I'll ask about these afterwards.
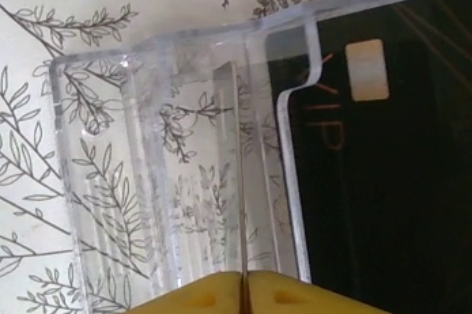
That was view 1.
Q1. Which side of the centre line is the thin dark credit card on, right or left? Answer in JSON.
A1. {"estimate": "right"}

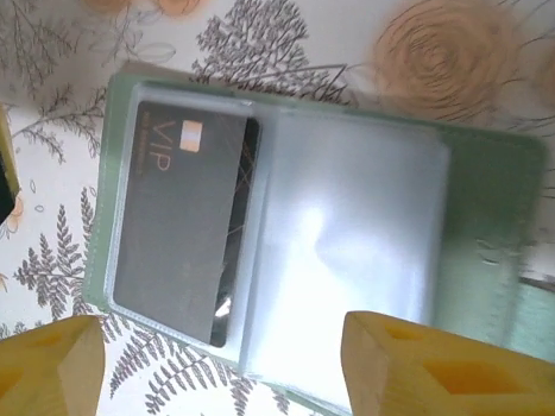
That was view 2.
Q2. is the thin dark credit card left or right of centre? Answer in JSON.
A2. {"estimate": "left"}

